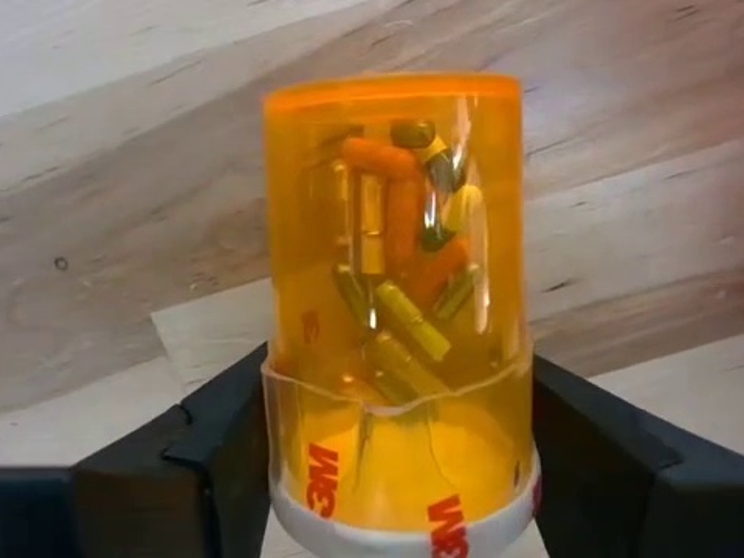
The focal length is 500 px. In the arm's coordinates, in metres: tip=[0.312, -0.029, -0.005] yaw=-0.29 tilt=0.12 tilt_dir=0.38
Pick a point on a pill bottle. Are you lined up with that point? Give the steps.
Pill bottle: at (400, 374)
Where the gripper would land: (399, 371)
Error right in the picture ≈ -0.007 m
Error up in the picture ≈ 0.016 m
Picture right, in the arm's axes = (cos(yaw), sin(yaw)) = (cos(-0.29), sin(-0.29)) = (0.958, -0.286)
Picture up, in the arm's axes = (-sin(yaw), cos(yaw)) = (0.286, 0.958)
Move = error right × picture right + error up × picture up = -0.007 × (0.958, -0.286) + 0.016 × (0.286, 0.958) = (-0.002, 0.017) m
New position = tip + move = (0.312, -0.029) + (-0.002, 0.017) = (0.310, -0.012) m
Distance to move = √((-0.002)² + 0.017²) = 0.017 m
Lined up (within 0.02 m)? 0.017 < 0.02, so yes
